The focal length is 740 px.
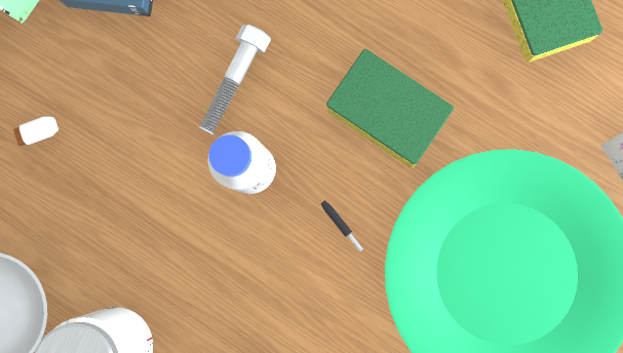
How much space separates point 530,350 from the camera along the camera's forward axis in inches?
24.56

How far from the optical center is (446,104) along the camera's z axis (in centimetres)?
61.0

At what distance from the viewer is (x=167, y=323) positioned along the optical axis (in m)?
0.648

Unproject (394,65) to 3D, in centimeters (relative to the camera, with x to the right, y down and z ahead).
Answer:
(7.4, -10.0, 65.4)

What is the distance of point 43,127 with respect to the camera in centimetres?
65.2

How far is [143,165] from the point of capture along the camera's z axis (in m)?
0.659

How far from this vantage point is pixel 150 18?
669 mm

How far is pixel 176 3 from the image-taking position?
0.669m

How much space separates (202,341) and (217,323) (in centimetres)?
1.9

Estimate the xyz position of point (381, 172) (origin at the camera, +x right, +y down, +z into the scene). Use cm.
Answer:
(6.2, -0.3, 64.8)

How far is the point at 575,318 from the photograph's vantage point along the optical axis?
623 millimetres
